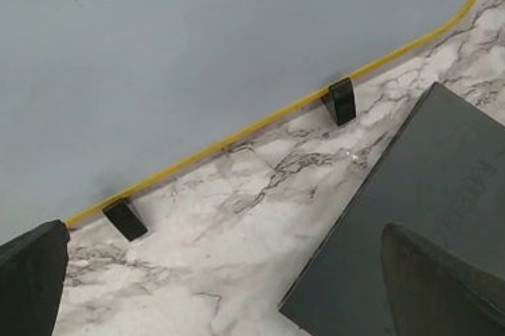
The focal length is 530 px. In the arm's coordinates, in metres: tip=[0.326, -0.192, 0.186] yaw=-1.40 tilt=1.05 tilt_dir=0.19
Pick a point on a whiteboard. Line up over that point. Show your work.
Whiteboard: pixel (50, 18)
Going straight down, the gripper lands at: (242, 249)
Offset right in the picture ~ -0.066 m
Offset up in the picture ~ 0.080 m
Picture right, in the arm's axes = (cos(yaw), sin(yaw)) = (cos(-1.40), sin(-1.40)) = (0.170, -0.985)
Picture up, in the arm's axes = (-sin(yaw), cos(yaw)) = (0.985, 0.170)
Move = offset right * picture right + offset up * picture up = -0.066 * (0.170, -0.985) + 0.080 * (0.985, 0.170) = (0.068, 0.079) m
Goal = tip + move = (0.326, -0.192) + (0.068, 0.079) = (0.394, -0.113) m
Length of the move = sqrt(0.068**2 + 0.079**2) = 0.104 m
Already lined up (within 0.02 m)? 0.104 >= 0.02, so no
